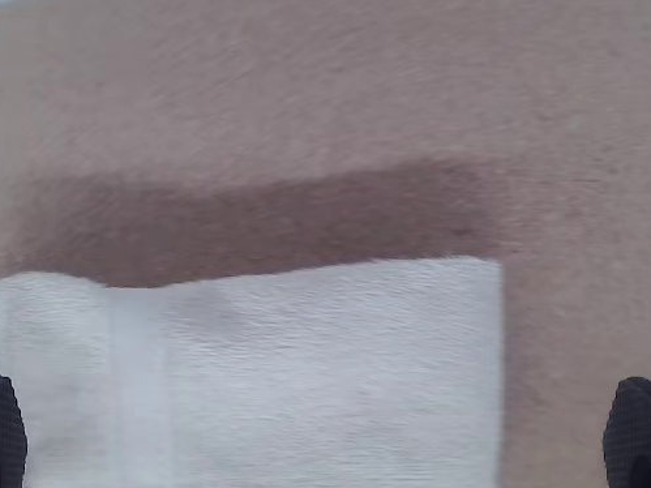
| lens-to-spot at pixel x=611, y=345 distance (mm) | 287 |
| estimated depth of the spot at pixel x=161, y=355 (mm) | 287 |
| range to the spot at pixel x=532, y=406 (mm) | 286 |
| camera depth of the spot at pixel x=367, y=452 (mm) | 283 |
